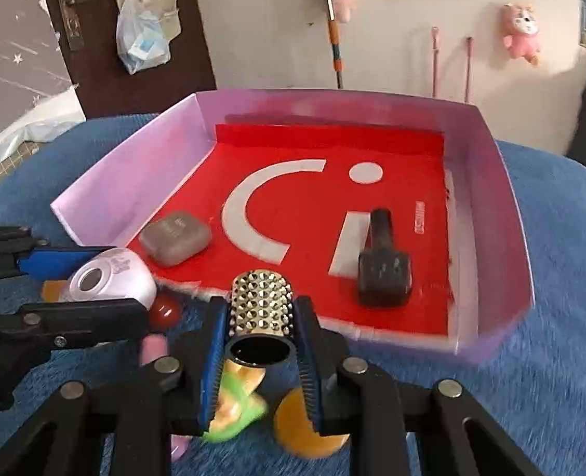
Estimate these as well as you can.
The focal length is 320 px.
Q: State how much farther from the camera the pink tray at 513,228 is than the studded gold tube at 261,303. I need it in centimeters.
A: I'd say 3.5 centimetres.
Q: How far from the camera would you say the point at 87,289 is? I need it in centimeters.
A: About 12.1 centimetres from the camera.
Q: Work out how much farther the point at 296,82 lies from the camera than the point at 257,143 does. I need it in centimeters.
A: The point at 296,82 is farther by 101.0 centimetres.
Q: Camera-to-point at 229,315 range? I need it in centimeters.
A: I'd say 11.1 centimetres.
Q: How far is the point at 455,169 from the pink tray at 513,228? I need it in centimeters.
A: About 14.9 centimetres apart.
